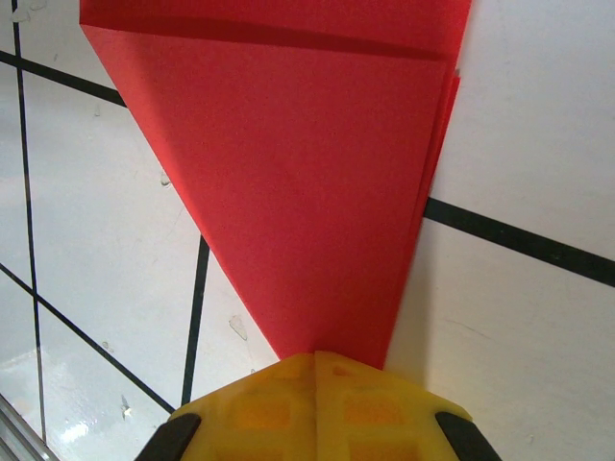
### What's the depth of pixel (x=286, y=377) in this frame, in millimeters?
77 millimeters.

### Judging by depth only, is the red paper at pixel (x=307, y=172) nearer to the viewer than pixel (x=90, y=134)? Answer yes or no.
Yes.

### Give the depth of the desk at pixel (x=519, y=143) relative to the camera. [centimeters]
6.2 centimeters.

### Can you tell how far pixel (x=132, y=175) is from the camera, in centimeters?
11.6 centimeters.

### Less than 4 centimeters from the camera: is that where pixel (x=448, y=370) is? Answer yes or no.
No.

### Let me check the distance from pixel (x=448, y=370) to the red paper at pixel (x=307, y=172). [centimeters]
4.9 centimeters.

